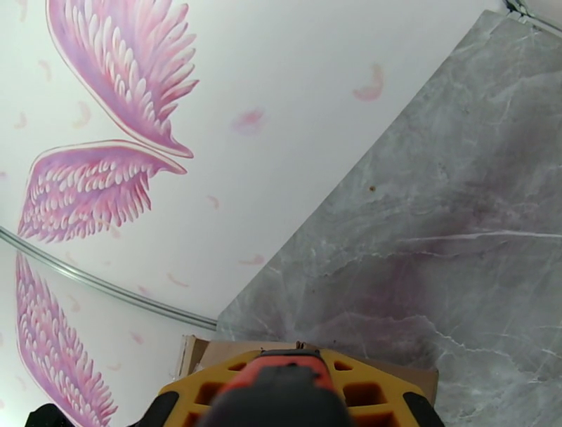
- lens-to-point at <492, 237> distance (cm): 23
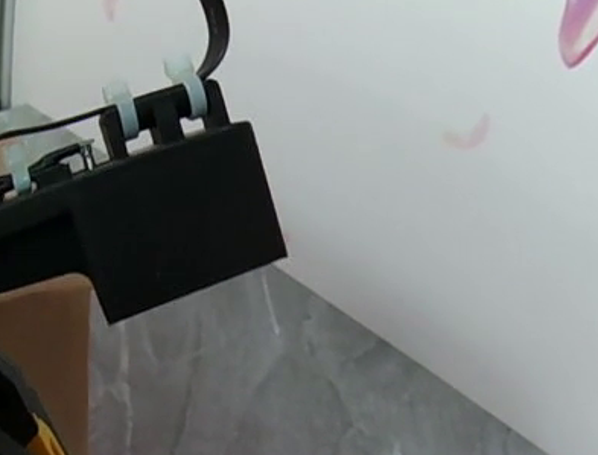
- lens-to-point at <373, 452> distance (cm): 42
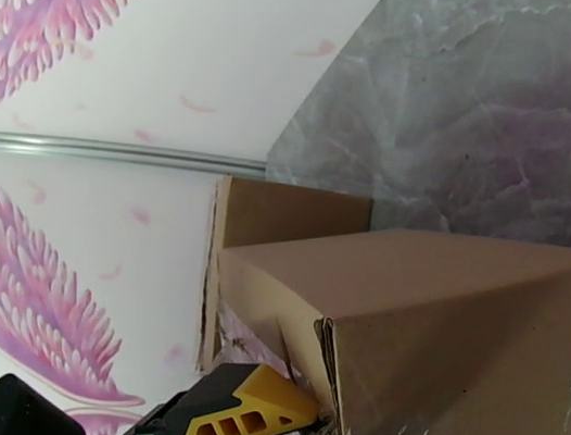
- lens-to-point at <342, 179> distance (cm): 59
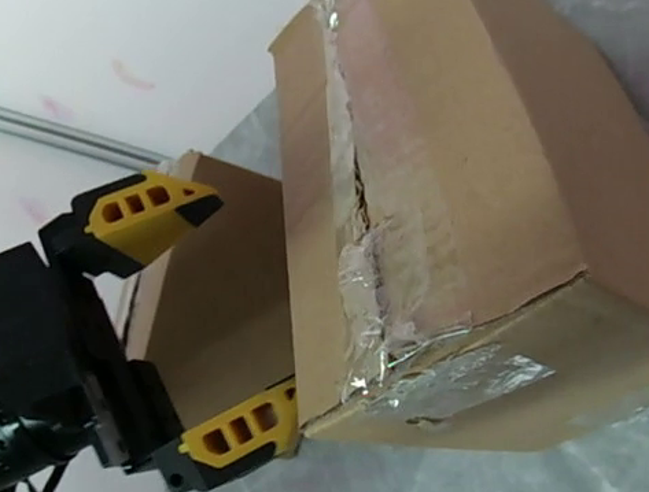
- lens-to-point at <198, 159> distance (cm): 43
